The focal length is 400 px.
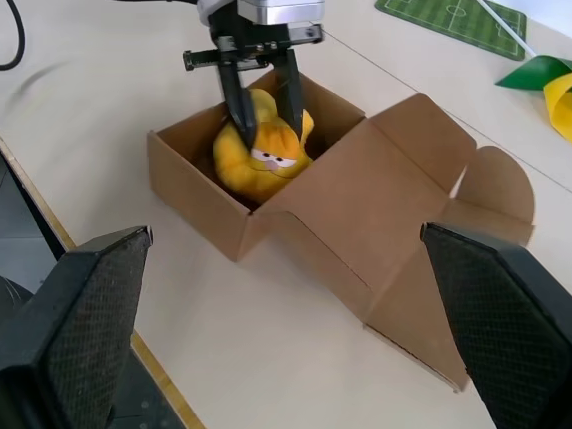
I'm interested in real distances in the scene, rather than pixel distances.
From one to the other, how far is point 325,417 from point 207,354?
0.081m

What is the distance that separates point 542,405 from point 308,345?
0.207 m

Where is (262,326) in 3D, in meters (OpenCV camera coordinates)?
(-0.016, 0.075, 0.264)

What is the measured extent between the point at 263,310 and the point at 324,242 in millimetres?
68

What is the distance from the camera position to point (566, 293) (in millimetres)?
66

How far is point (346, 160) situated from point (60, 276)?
0.801 ft

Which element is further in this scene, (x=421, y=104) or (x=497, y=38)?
(x=497, y=38)

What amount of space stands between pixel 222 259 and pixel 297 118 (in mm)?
118

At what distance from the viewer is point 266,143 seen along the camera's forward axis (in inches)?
10.94

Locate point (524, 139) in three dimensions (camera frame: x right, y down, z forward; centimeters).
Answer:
(27.2, -8.6, 45.2)

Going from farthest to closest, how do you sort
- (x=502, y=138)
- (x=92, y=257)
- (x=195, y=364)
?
(x=502, y=138), (x=195, y=364), (x=92, y=257)

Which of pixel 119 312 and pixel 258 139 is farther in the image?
pixel 258 139

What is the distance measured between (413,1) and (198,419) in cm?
66.3

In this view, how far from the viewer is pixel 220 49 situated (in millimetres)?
254

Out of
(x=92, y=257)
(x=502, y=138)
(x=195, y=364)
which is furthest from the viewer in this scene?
(x=502, y=138)

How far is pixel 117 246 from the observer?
3.18 inches

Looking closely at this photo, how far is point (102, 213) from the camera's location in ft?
0.973

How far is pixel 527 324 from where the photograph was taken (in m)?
0.065

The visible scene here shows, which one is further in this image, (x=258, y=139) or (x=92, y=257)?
(x=258, y=139)

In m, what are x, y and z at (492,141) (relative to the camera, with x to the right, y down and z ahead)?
(0.231, -0.082, 0.442)

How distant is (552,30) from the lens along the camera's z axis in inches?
25.41

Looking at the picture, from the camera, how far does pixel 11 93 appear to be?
13.94 inches

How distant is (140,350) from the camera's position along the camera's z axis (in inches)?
9.66
